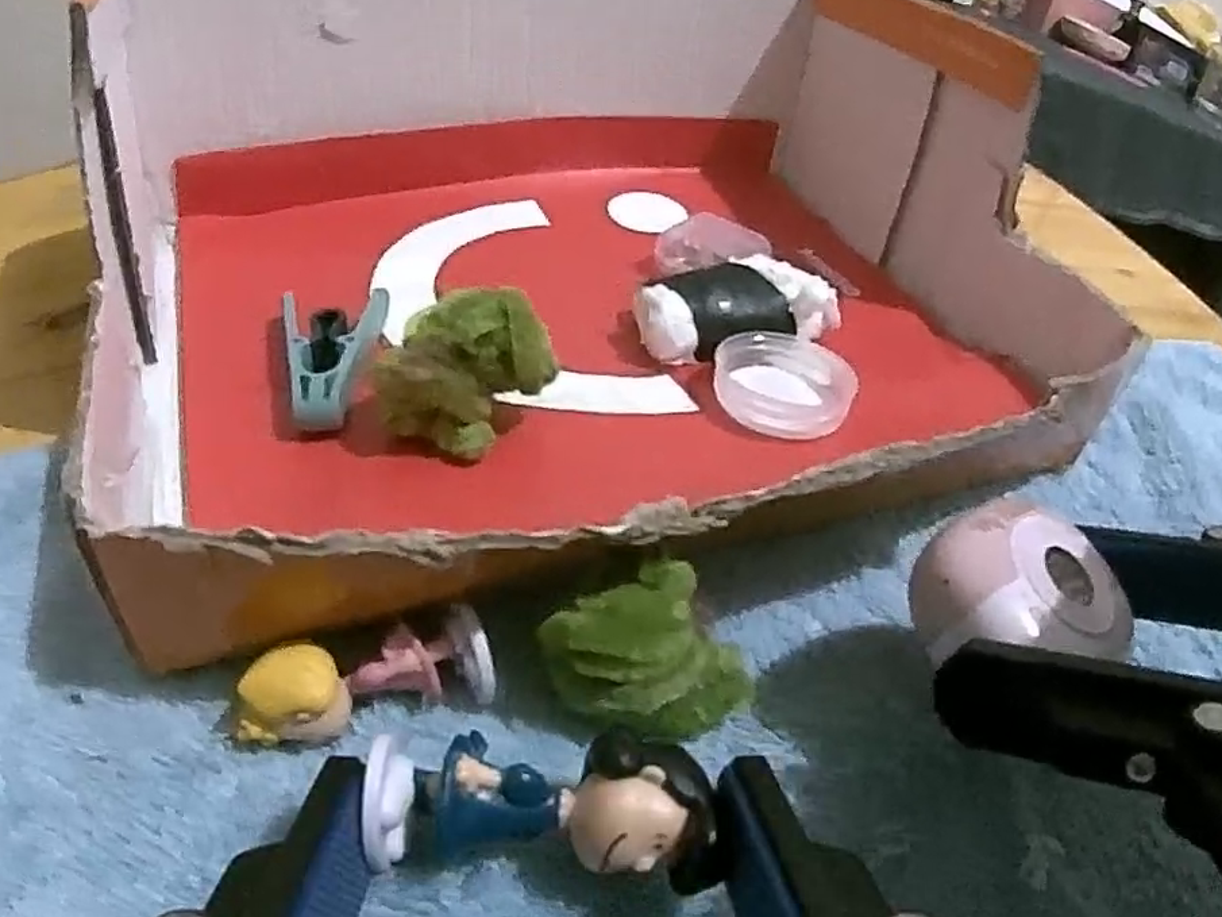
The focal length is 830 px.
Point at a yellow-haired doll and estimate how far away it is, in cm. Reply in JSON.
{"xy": [290, 698], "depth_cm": 14.3}
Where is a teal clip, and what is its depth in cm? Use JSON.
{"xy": [322, 362], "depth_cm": 21.6}
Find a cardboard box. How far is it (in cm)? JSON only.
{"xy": [313, 88], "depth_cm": 25.9}
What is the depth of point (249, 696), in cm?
14.3
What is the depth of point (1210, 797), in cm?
7.5
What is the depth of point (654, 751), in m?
0.113
